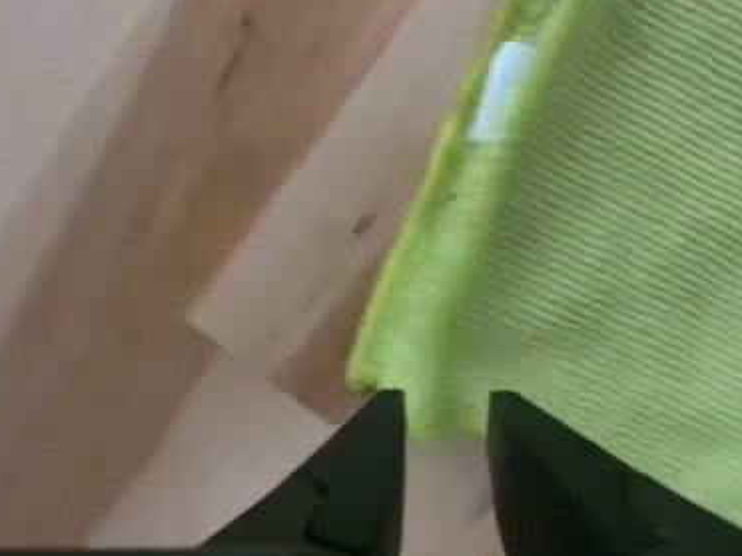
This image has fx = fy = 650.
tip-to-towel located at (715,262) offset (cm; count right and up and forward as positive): [+6.1, +1.7, +4.3]
